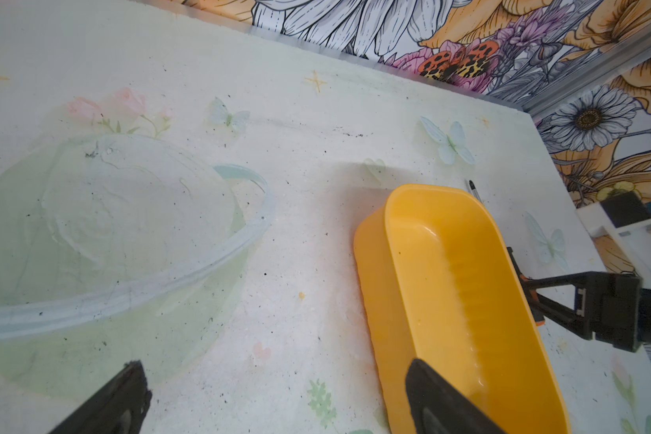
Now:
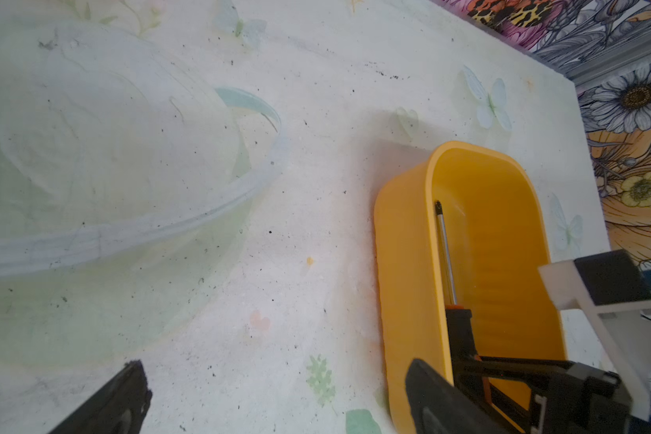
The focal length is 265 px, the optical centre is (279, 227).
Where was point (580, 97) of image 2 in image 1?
[539, 124]
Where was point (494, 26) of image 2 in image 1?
[445, 80]
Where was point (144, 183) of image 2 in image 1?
[162, 246]
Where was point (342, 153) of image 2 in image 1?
[321, 202]
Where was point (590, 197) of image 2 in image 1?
[566, 211]
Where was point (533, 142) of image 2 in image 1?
[498, 170]
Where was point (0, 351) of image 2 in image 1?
[57, 389]
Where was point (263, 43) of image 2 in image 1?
[248, 127]
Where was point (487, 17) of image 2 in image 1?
[437, 74]
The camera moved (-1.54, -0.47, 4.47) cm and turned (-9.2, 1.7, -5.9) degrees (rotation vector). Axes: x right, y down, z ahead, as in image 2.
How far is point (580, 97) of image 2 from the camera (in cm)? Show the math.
In image 1: (539, 124)
Lens distortion: small, but non-square pixels can throw off triangulation
Depth by eye ≈ 56.7 cm
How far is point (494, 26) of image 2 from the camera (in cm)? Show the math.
In image 1: (445, 80)
Lens distortion: small, but non-square pixels can throw off triangulation
Depth by eye ≈ 45.3 cm
